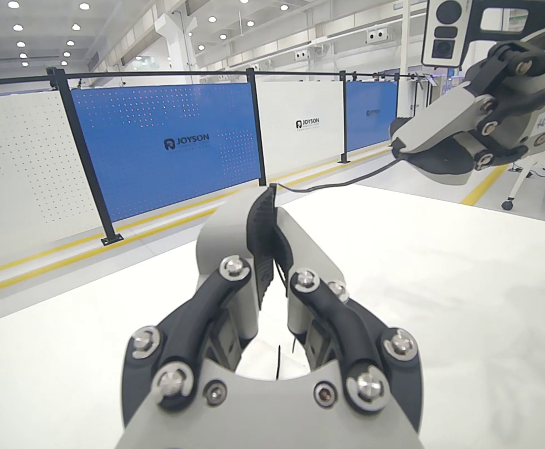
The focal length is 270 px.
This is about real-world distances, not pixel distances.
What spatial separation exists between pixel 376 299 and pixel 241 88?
2279 mm

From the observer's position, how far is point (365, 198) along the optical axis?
2.103ft

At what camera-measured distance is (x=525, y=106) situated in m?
0.166

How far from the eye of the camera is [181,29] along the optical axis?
497.8 centimetres

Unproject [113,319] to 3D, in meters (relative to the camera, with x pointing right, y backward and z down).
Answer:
(-0.207, -0.341, 0.124)

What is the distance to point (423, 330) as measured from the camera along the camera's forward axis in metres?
0.287

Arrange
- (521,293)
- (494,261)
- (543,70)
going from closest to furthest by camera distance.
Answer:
(543,70)
(521,293)
(494,261)

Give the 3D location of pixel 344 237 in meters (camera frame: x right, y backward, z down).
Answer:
(0.130, -0.481, 0.024)

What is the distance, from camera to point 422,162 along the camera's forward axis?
0.679 feet

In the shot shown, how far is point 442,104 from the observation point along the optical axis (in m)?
0.190

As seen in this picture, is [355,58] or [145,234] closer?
[145,234]

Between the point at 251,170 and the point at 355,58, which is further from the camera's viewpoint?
the point at 355,58

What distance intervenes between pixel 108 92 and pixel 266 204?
80.79 inches

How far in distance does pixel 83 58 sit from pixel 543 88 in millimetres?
7918

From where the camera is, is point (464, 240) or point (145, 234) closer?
point (464, 240)

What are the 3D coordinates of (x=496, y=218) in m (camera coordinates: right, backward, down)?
(0.420, -0.487, -0.010)

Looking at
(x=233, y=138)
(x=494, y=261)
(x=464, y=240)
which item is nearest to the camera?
(x=494, y=261)

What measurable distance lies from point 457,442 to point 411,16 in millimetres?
5869

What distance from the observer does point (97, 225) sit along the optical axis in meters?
1.873

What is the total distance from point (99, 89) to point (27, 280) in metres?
1.295

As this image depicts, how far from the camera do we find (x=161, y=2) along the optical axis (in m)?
4.670

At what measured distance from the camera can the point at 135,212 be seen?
6.595ft

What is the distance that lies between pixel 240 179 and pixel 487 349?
2.374 metres
